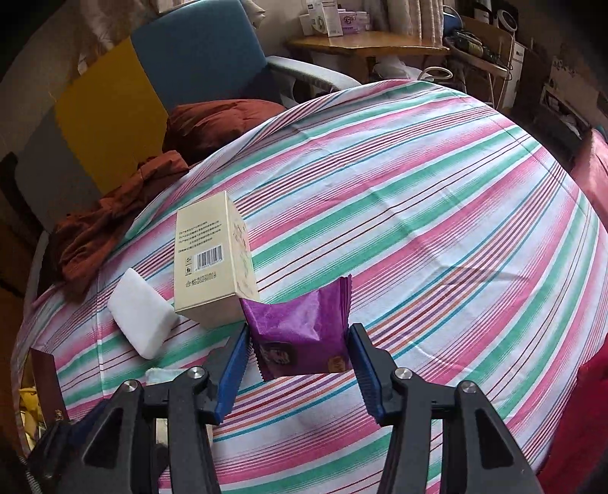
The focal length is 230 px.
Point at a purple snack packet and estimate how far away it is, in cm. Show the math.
Position in the image: (300, 331)
Opposite edges: (252, 344), (348, 323)
Size in pixels = sqrt((348 - 252)**2 + (344 - 323)**2) = 98 px
Real size ~ 4.8 cm
Distance from the camera = focal length * real size / size in pixels = 230 * 4.8 / 98 = 11.3 cm
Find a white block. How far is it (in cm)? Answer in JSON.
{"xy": [143, 317], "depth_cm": 18.1}
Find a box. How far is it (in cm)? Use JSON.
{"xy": [213, 266], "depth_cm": 15.0}
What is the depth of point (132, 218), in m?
0.25
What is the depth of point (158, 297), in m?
0.19
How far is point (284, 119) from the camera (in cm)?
27.6
